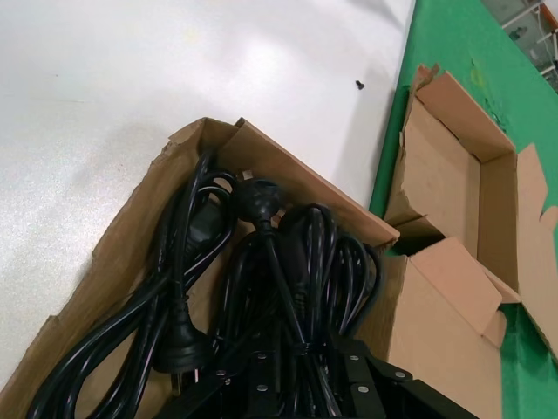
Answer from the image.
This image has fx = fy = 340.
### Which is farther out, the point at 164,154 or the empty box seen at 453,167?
the empty box seen at 453,167

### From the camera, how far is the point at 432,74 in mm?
approximately 440 millimeters

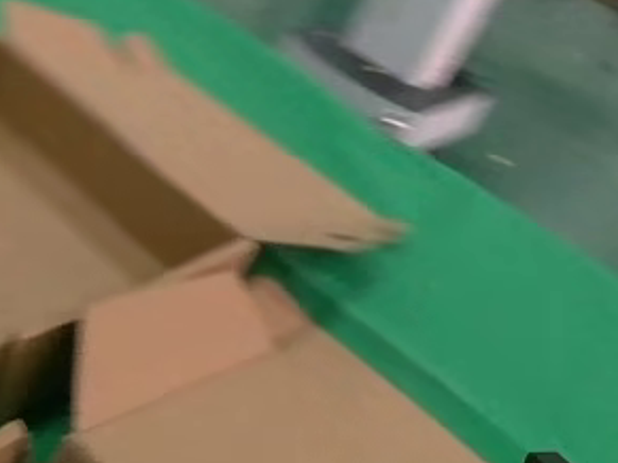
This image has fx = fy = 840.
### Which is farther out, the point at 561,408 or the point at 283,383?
the point at 561,408

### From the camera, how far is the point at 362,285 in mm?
approximately 594 millimeters

